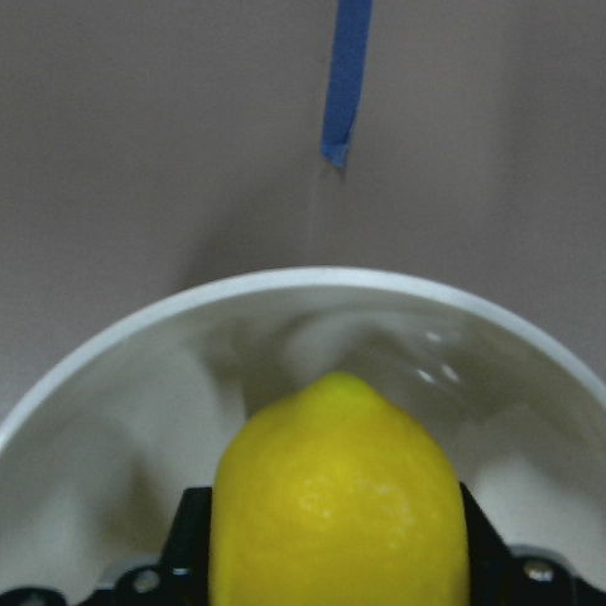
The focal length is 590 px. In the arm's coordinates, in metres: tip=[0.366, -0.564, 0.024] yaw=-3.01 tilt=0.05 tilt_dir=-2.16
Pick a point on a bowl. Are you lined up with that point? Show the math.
Bowl: at (289, 283)
Going straight down, the gripper lands at: (322, 514)
Offset right in the image ≈ -0.008 m
Offset up in the image ≈ 0.064 m
Image right, in the arm's axes = (cos(yaw), sin(yaw)) = (cos(-3.01), sin(-3.01)) = (-0.991, -0.131)
Image up, in the arm's axes = (-sin(yaw), cos(yaw)) = (0.131, -0.991)
Move = offset right · image right + offset up · image up = -0.008 · (-0.991, -0.131) + 0.064 · (0.131, -0.991) = (0.016, -0.062) m
New position = tip + move = (0.366, -0.564) + (0.016, -0.062) = (0.382, -0.626) m
Distance to move = √(0.016² + (-0.062)²) = 0.064 m
Lined up (within 0.02 m)? 0.064 ≥ 0.02, so no
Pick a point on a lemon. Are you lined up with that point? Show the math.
Lemon: at (337, 505)
Going straight down, the gripper lands at: (322, 514)
Offset right in the image ≈ -0.001 m
Offset up in the image ≈ 0.018 m
Image right, in the arm's axes = (cos(yaw), sin(yaw)) = (cos(-3.01), sin(-3.01)) = (-0.991, -0.131)
Image up, in the arm's axes = (-sin(yaw), cos(yaw)) = (0.131, -0.991)
Move = offset right · image right + offset up · image up = -0.001 · (-0.991, -0.131) + 0.018 · (0.131, -0.991) = (0.003, -0.018) m
New position = tip + move = (0.366, -0.564) + (0.003, -0.018) = (0.369, -0.582) m
Distance to move = √(0.003² + (-0.018)²) = 0.018 m
Lined up (within 0.02 m)? 0.018 < 0.02, so yes
